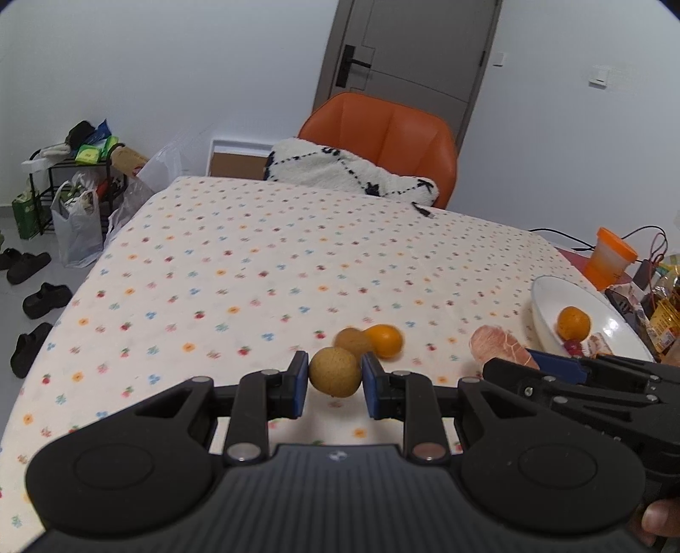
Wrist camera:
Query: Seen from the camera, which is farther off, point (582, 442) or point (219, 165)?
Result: Point (219, 165).
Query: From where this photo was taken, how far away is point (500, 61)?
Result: ~1.24 m.
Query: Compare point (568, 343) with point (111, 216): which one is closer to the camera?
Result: Point (568, 343).
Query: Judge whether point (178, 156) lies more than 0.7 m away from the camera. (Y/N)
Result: Y.
